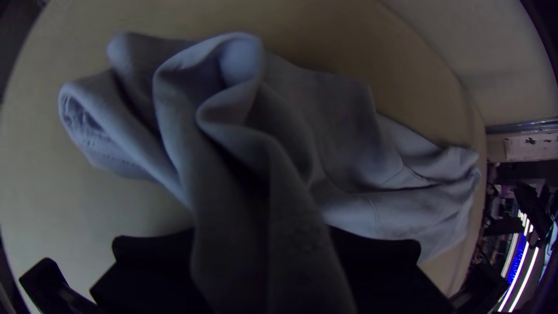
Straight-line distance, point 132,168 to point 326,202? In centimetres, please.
About 12.1 cm
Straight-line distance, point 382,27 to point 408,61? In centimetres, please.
About 6.1 cm
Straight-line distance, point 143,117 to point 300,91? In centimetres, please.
About 9.2 cm
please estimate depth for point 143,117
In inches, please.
About 3.6 in
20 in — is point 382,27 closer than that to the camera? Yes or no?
Yes
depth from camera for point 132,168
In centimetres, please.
About 10.1 cm
